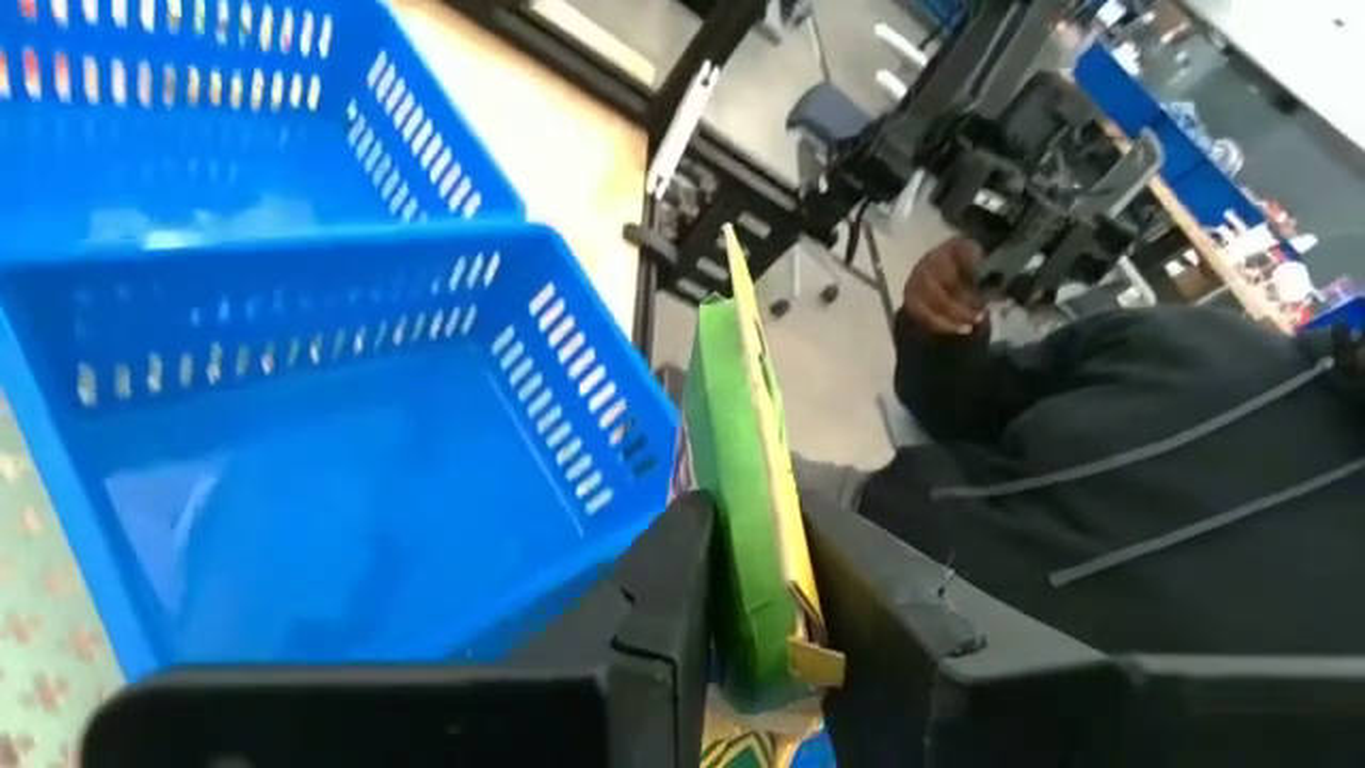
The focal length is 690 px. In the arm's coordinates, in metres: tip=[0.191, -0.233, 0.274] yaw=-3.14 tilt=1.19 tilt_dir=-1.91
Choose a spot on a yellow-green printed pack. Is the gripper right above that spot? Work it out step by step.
Yellow-green printed pack: pixel (749, 461)
Going straight down, the gripper lands at: (414, 711)
Error right in the picture ≈ -0.011 m (as if seen from straight overhead; perspective puts the point's pixel right of the landing spot)
Error up in the picture ≈ -0.002 m
Picture right, in the arm's axes = (cos(yaw), sin(yaw)) = (cos(-3.14), sin(-3.14)) = (-1.000, -0.002)
Picture up, in the arm's axes = (-sin(yaw), cos(yaw)) = (0.002, -1.000)
Move = error right × picture right + error up × picture up = -0.011 × (-1.000, -0.002) + (-0.002) × (0.002, -1.000) = (0.011, 0.002) m
Goal = tip + move = (0.191, -0.233) + (0.011, 0.002) = (0.202, -0.231) m
Distance to move = √(0.011² + 0.002²) = 0.011 m
Lined up (within 0.02 m)? 0.011 < 0.02, so yes
